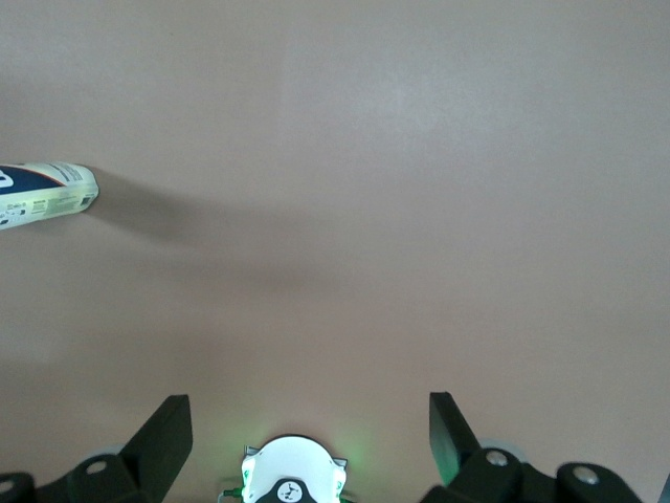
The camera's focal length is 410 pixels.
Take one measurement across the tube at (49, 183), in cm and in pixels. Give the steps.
Real span ≈ 7.6 cm
Edge pixels: (49, 162), (49, 218)
Span in the image = 218 - 162 = 56 px
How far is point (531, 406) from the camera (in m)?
0.694
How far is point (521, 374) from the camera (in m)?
0.679
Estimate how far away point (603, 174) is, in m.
0.594
